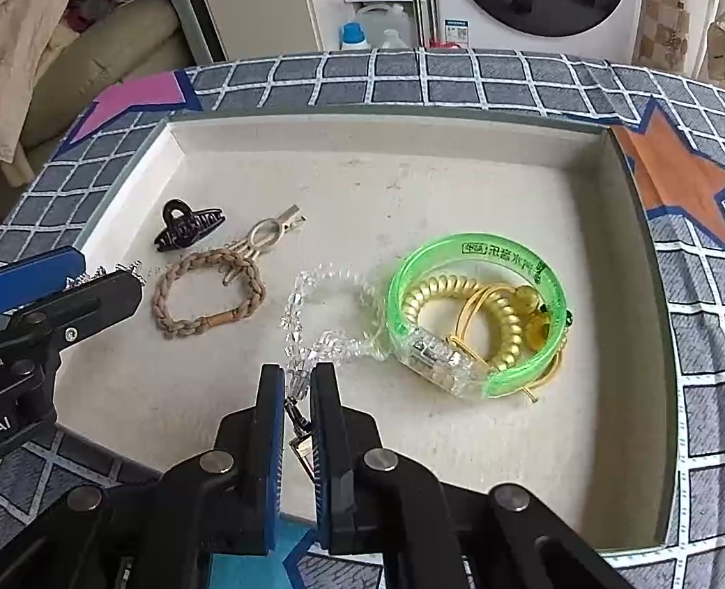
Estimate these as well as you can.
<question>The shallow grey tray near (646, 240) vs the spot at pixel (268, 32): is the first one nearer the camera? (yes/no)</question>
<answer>yes</answer>
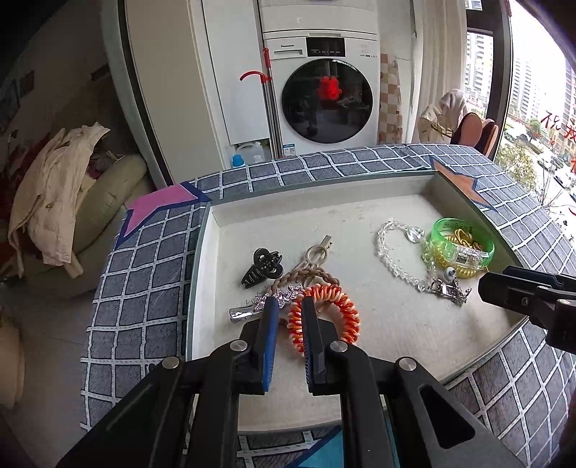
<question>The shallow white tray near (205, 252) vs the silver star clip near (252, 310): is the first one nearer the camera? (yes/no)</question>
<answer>no</answer>
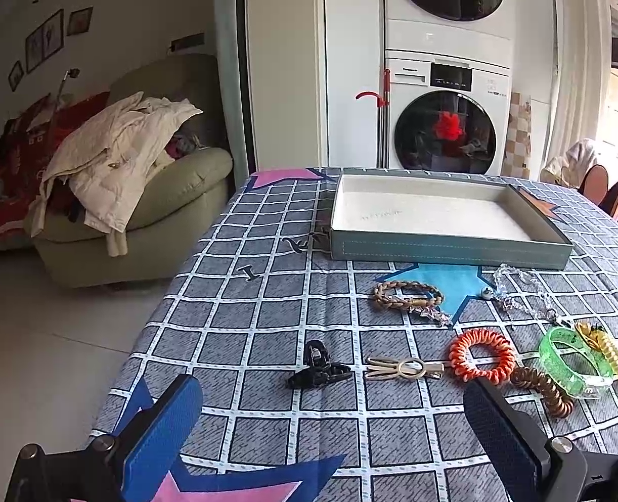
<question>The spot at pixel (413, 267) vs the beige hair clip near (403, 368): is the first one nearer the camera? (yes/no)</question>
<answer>no</answer>
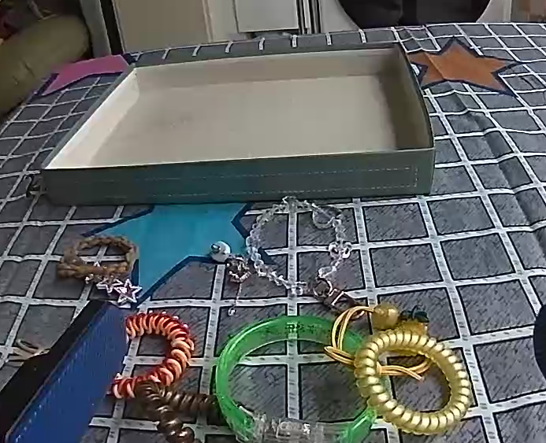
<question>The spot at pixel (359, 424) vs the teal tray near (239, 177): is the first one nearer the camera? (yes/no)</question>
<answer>yes</answer>
